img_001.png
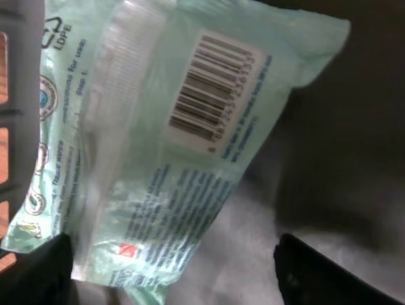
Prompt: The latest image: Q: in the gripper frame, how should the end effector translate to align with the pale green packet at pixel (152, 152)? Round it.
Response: Left by 0 cm; up by 4 cm.

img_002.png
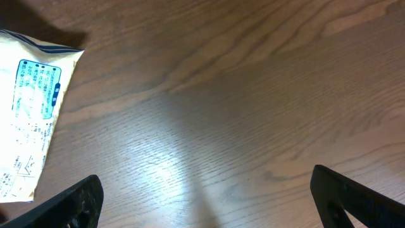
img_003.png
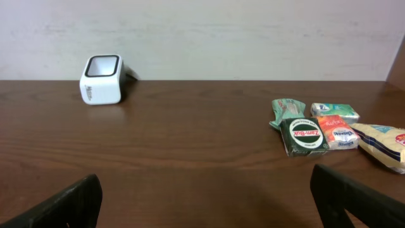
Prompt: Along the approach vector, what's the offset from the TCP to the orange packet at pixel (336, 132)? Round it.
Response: 24 cm.

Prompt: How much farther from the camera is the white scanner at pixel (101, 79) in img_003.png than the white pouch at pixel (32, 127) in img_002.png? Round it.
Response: 24 cm.

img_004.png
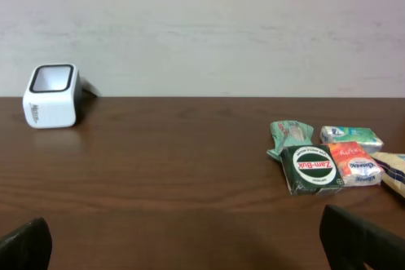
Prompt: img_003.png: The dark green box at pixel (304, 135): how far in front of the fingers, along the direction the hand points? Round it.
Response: 22 cm.

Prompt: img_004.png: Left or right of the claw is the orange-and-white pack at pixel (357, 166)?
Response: Right.

